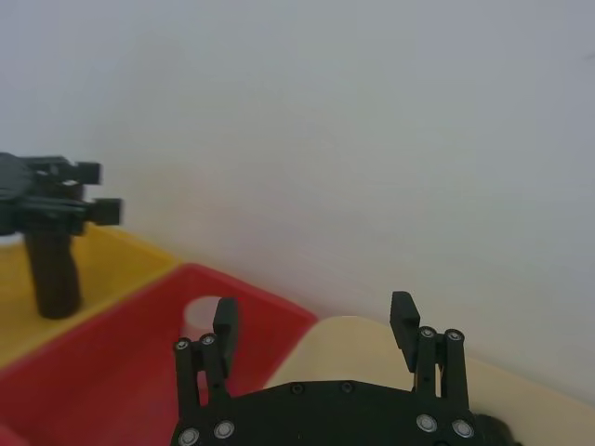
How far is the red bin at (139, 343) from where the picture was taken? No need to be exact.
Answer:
~14 inches
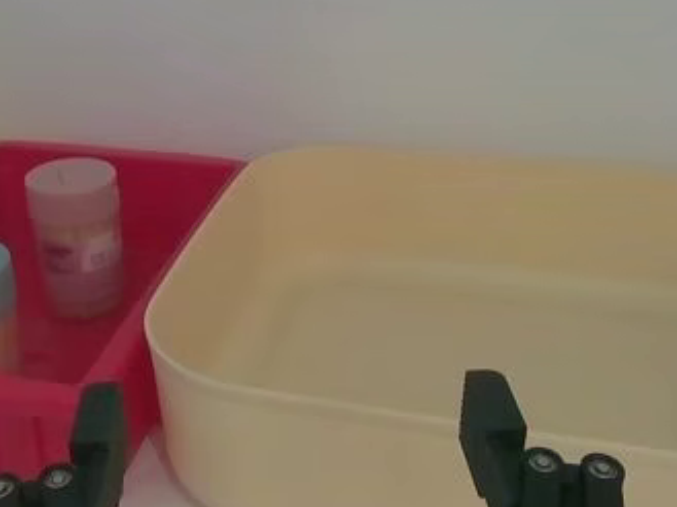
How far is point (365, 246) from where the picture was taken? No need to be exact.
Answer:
~20 inches
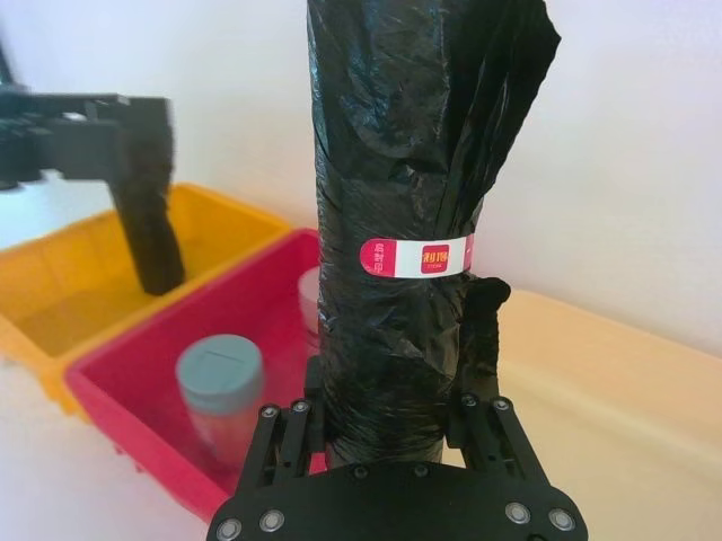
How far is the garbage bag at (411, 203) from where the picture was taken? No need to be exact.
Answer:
~4 inches
